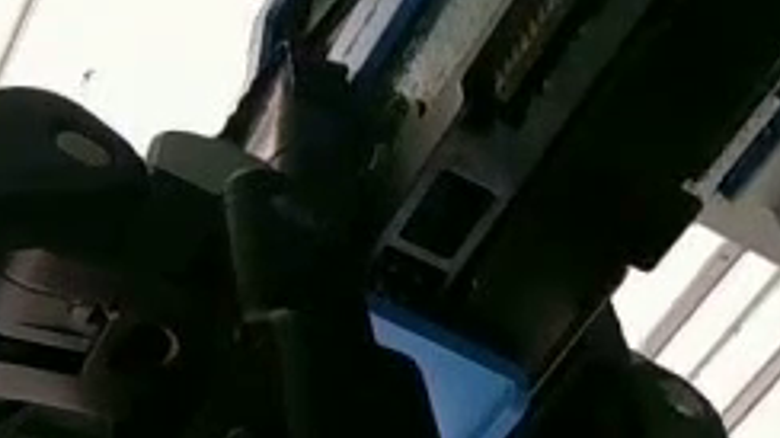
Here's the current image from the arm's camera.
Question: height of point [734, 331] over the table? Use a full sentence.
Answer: Relative to the table, the height of point [734, 331] is 0.00 m.

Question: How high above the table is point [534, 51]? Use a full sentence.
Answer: Point [534, 51] is 0.23 m above the table.

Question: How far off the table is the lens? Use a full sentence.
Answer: The lens's height over the table is 0.34 m.

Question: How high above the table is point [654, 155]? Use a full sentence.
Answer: Measured up from the table, point [654, 155] is at 0.23 m.

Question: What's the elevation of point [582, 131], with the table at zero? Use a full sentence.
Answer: Point [582, 131] is 0.23 m above the table.

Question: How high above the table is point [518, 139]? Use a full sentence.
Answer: Measured up from the table, point [518, 139] is at 0.23 m.

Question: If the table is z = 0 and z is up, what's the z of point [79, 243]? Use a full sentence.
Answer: Measured up from the table, point [79, 243] is at 0.25 m.

